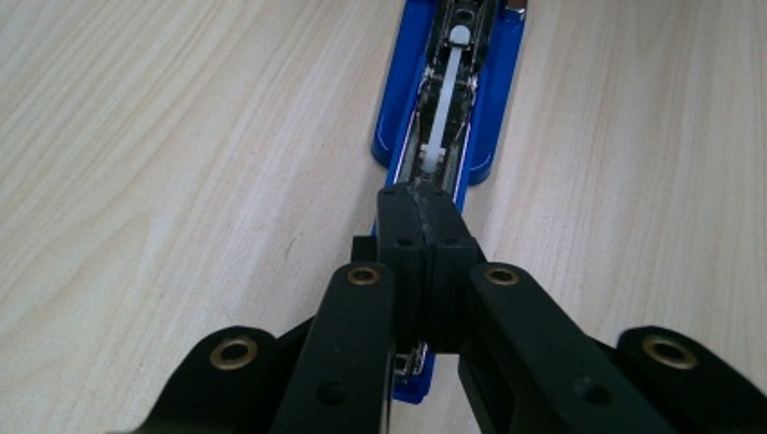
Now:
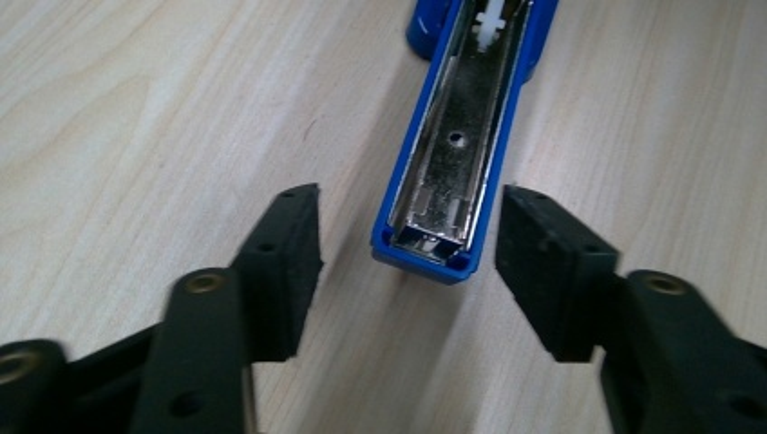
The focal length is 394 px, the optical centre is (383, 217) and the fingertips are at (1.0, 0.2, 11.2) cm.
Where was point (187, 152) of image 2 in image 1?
[183, 281]
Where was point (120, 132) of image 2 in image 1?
[126, 269]
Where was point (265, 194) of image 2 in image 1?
[252, 313]
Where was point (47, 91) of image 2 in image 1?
[65, 238]
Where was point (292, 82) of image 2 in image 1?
[272, 205]
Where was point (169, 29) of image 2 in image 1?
[165, 169]
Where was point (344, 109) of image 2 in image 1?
[320, 225]
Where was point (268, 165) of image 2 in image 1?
[254, 285]
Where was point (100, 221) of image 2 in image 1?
[109, 353]
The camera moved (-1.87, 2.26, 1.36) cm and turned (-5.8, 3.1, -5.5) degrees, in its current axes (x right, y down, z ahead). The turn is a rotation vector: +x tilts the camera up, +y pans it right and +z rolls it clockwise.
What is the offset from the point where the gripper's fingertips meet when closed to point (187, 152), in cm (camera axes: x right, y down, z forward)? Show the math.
In image 1: (183, 281)
Lens distortion: small
Corrected for the turn = (183, 281) rotated by (5.8, -3.1, 5.5) degrees = (154, 221)
Shift in y = 221 - 152 = 69 px
Pixels from centre = 221 - 217 = 4 px
Depth = (focal length × move down - pixels from centre × move ahead) / shift = (394 × 2.26 - 4 × 1.36) / 69 = (890.44 - 5.44) / 69 = 885 / 69 = 12.8 cm
Right of the camera = (x - centre x) × depth / focal length = (187 - 383) × 12.8 / 394 = -6.4 cm
Down from the camera = (y - centre y) × depth / focal length = (152 - 217) × 12.8 / 394 = -2.1 cm
Offset = (right, down, depth) - fingertips = (-6.4, -2.1, 12.8) - (1.0, 0.2, 11.2) = (-7.4, -2.3, 1.6) cm
Would closing now pinch that exact spot? no
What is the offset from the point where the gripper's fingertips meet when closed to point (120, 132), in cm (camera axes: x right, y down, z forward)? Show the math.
In image 1: (126, 269)
Lens distortion: small
Corrected for the turn = (126, 269) rotated by (5.8, -3.1, 5.5) degrees = (94, 203)
Shift in y = 203 - 132 = 71 px
Pixels from centre = 203 - 217 = -14 px
Depth = (focal length × move down - pixels from centre × move ahead) / shift = (394 × 2.26 - (-14) × 1.36) / 71 = (890.44 - (-19.04)) / 71 = 909.48 / 71 = 12.8 cm
Right of the camera ≈ -8.7 cm
Down from the camera ≈ -2.8 cm
Offset = (right, down, depth) - fingertips = (-8.7, -2.8, 12.8) - (1.0, 0.2, 11.2) = (-9.7, -3.0, 1.6) cm
Would closing now pinch that exact spot? no
